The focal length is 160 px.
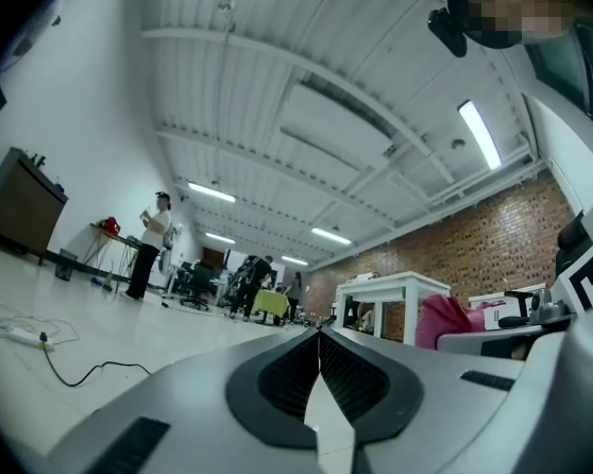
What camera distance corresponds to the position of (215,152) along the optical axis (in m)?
2.948

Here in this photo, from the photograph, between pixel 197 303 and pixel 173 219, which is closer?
pixel 197 303

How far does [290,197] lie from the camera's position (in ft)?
12.652

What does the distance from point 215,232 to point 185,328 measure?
221.25 inches

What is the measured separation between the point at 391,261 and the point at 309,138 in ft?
10.374

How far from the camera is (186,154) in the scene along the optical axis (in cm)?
304.9

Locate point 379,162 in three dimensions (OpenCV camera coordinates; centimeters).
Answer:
(118.3, -111.4, 204.8)

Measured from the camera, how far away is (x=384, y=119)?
1.740 metres

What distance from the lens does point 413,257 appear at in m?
2.853

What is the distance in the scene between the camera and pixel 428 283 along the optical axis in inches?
32.49

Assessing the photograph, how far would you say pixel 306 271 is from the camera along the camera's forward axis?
723.7 centimetres

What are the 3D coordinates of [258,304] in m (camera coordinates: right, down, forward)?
(-0.820, 1.418, 3.223)

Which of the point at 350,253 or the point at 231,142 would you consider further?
the point at 350,253

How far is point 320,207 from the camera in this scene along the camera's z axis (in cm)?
398.5

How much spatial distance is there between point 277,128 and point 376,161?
1602 mm

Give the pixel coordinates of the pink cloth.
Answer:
(441, 320)

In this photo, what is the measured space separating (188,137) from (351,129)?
2822 millimetres

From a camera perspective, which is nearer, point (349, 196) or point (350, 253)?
point (349, 196)
